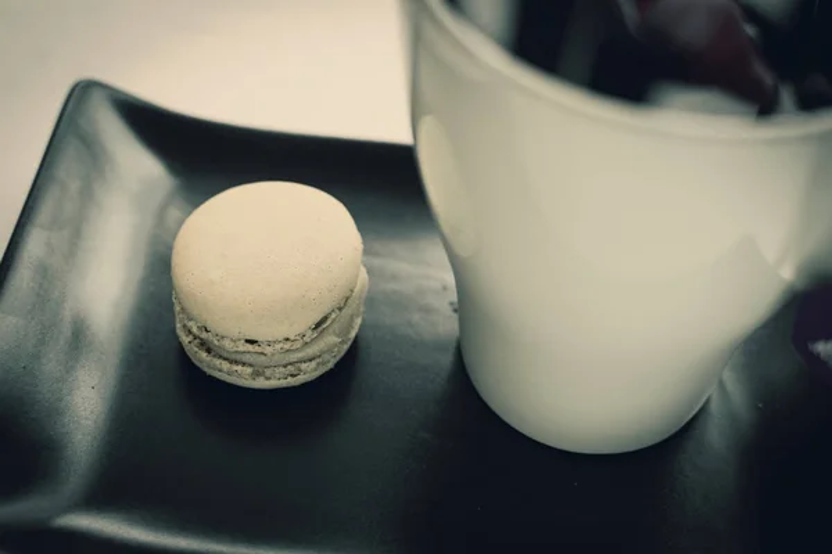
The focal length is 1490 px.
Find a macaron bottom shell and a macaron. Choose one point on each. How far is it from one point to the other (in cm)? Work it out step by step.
Macaron bottom shell: at (279, 363), depth ≈ 33.8 cm
Macaron: at (268, 284), depth ≈ 33.3 cm
Difference across the image ≈ 1.8 cm
Depth difference = 33.8 − 33.3 = 0.5 cm
Distance = √(difference across the image² + depth difference²) = √(1.8² + 0.5²) = 1.9 cm
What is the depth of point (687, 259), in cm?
26.4
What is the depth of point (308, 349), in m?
0.339
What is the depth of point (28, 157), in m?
0.439
